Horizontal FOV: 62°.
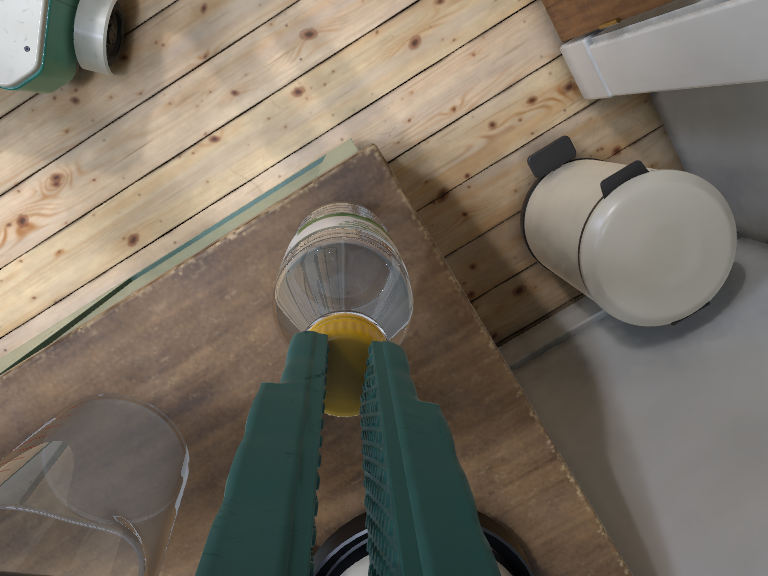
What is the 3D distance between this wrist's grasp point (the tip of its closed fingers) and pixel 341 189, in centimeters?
21.9

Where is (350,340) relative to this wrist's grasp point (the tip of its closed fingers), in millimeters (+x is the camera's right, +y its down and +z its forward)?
(2, -10, -3)

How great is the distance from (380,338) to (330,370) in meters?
0.020

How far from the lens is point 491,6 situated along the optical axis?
122.9 cm

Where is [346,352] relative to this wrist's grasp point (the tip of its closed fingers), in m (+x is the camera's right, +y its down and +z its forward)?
(0.001, -0.006, -0.002)

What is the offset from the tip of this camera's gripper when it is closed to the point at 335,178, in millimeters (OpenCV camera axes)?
(-18, -96, 198)

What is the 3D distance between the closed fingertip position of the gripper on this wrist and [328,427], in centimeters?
25.2

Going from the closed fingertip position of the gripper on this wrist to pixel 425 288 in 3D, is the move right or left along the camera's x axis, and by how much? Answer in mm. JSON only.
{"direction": "right", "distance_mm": 41}

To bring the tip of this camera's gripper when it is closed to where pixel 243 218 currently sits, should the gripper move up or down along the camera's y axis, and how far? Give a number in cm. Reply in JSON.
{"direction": "up", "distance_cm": 12.9}

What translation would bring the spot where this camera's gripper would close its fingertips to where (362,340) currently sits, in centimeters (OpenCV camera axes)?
(0.6, -1.0, -0.2)

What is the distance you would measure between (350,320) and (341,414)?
31 millimetres

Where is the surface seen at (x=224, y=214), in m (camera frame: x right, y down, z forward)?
(-0.324, -0.149, 1.295)

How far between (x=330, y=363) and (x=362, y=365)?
1.0cm

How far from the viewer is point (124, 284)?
3.788 feet

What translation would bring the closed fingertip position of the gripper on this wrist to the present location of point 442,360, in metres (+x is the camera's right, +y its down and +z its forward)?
(0.053, 0.023, 0.234)

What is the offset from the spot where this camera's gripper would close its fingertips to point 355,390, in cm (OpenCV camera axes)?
(0.3, 0.7, 0.2)

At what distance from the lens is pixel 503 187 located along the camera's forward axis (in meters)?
1.318

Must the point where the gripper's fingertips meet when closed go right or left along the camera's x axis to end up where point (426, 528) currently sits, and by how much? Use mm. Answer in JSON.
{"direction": "right", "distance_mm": 20}

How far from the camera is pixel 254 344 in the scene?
1.404 ft

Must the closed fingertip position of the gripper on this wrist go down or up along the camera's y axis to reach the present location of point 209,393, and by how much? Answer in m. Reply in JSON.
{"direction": "down", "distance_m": 0.045}
